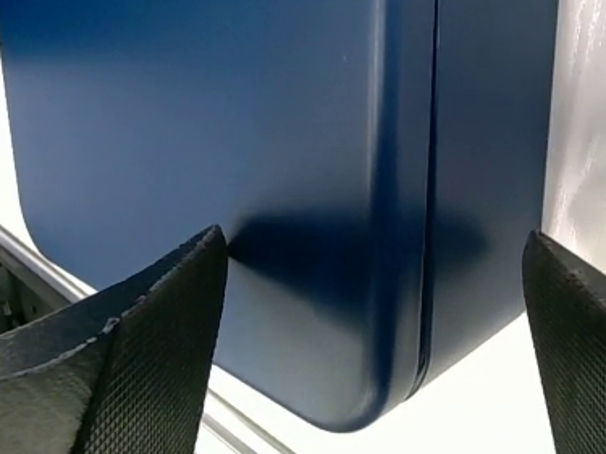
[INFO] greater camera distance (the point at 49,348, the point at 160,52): the point at 160,52
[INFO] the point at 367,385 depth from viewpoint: 13.4 centimetres
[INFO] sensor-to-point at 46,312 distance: 42.7 centimetres
